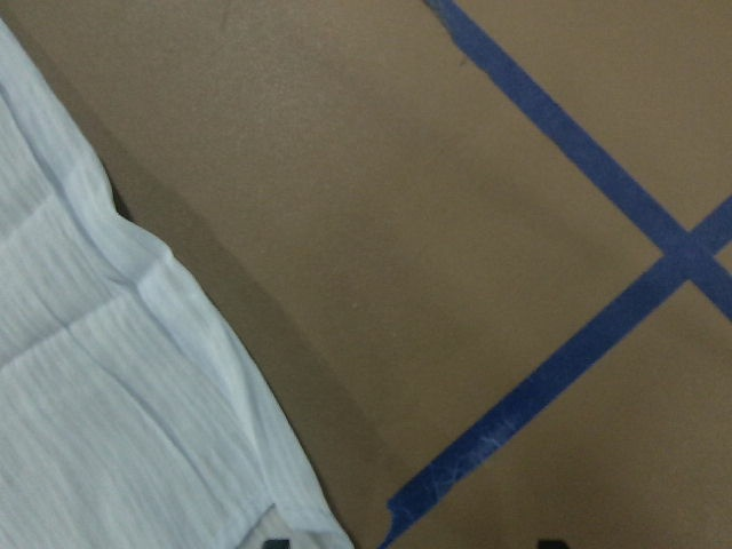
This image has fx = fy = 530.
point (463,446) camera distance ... 156 mm
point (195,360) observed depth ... 163 mm
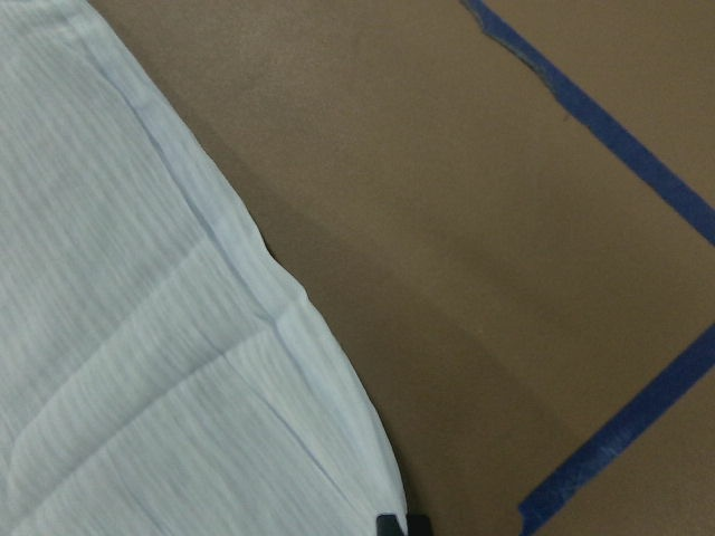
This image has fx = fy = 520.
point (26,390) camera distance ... 199 mm
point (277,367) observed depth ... 186 mm
